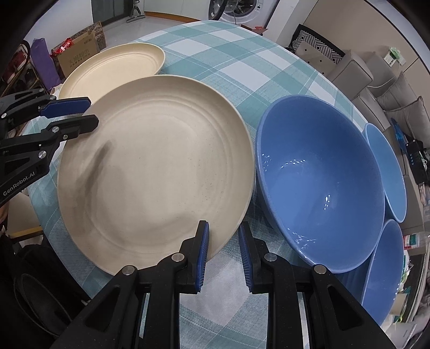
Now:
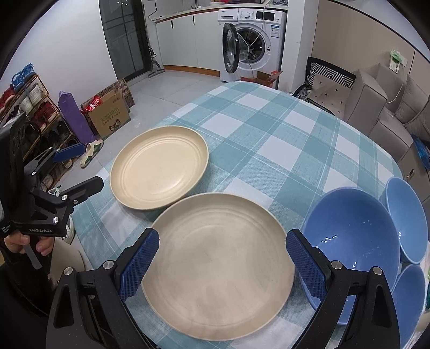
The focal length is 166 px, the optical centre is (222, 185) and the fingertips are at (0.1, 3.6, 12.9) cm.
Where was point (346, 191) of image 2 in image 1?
[313, 101]
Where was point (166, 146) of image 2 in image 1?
[124, 61]
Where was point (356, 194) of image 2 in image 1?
[326, 108]
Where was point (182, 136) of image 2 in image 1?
[142, 52]
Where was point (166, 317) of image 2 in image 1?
[71, 228]
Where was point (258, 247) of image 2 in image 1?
[206, 146]
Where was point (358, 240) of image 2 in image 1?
[331, 172]
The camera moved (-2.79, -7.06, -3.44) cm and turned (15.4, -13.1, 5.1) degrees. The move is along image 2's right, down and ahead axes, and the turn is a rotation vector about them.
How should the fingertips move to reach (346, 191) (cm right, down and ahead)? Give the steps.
Match in image 1: (313, 101)
Lens distortion: too large to triangulate
Depth ~ 16.8 cm
Right of the camera ~ 15.8 cm
Down from the camera ~ 0.7 cm
Offset = (right, down, depth) - fingertips = (15.8, 0.7, 16.8) - (0.1, 3.6, 12.9) = (15.7, -2.9, 3.9) cm
Between the fingers? no
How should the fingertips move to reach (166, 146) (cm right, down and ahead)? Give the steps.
Match in image 1: (124, 61)
Lens distortion: too large to triangulate
Depth ~ 32.7 cm
Right of the camera ~ -11.8 cm
Down from the camera ~ -8.3 cm
Offset = (right, down, depth) - fingertips = (-11.8, -8.3, 32.7) - (0.1, 3.6, 12.9) = (-11.9, -11.9, 19.8) cm
Between the fingers? no
